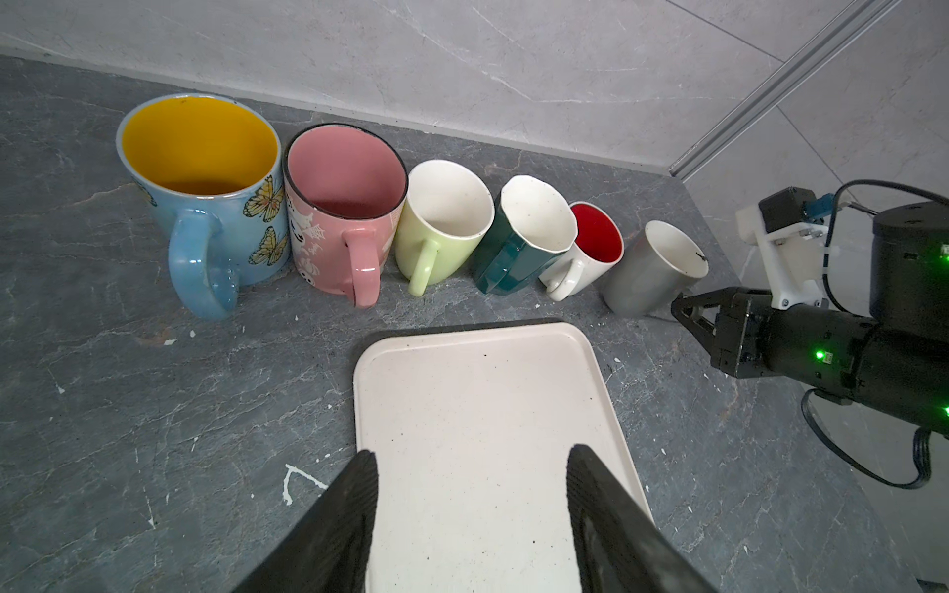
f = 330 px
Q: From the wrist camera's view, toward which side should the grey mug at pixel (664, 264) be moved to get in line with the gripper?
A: left
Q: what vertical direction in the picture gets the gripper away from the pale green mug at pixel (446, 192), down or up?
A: down
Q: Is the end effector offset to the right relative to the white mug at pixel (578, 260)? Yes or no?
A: no
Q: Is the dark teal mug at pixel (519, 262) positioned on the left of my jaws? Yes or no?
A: no
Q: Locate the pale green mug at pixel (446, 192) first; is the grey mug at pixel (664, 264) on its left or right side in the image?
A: right
